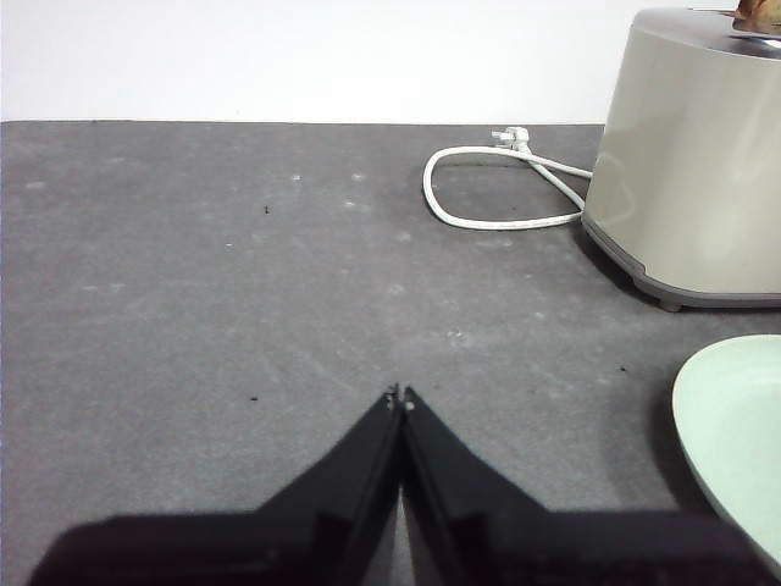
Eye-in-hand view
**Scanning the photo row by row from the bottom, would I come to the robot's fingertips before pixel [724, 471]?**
No.

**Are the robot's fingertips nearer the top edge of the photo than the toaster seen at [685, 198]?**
No.

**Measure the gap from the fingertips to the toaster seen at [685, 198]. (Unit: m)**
About 0.299 m.

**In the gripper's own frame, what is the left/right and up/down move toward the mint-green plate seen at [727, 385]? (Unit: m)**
0.186 m right, then 0.088 m down.

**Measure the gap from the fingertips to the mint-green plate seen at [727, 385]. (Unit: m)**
About 0.262 m.

